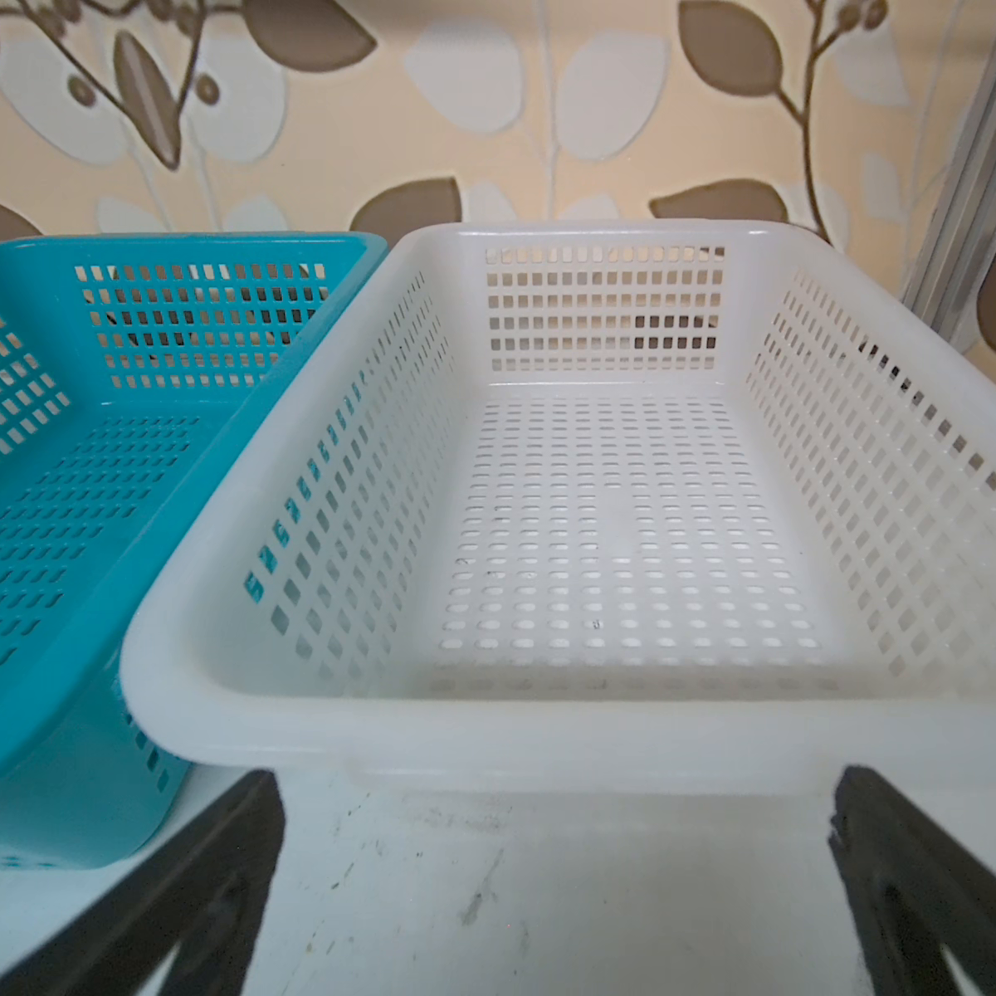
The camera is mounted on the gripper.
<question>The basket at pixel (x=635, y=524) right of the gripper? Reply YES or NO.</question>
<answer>YES</answer>
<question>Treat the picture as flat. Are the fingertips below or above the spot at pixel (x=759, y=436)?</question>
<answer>Below</answer>
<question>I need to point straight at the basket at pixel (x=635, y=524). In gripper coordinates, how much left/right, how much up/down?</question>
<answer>4.4 centimeters right / 6.8 centimeters down</answer>
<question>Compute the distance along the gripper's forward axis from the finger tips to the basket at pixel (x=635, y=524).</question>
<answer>About 20.7 centimeters</answer>
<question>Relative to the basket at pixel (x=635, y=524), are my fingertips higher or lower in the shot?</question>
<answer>Lower</answer>
